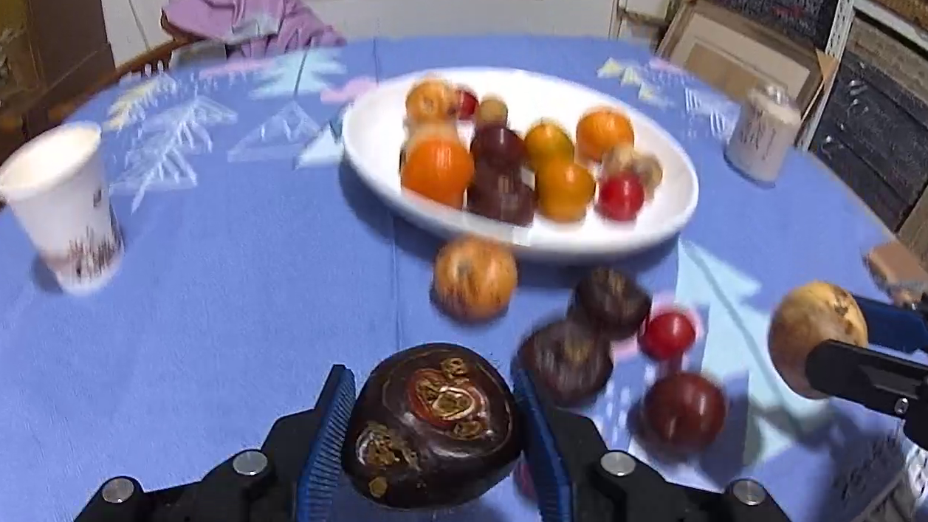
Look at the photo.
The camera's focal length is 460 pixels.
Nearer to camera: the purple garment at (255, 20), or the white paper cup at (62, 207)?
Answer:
Should be the white paper cup.
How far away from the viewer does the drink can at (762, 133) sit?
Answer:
About 33.3 cm.
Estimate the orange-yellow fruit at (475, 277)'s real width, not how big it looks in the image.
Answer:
roughly 4.0 cm
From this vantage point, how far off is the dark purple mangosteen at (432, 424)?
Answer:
Roughly 9.9 cm.
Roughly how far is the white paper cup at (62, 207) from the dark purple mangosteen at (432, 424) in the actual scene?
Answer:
About 22.4 cm apart.
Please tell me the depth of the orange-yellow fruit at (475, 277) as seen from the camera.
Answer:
About 20.8 cm.
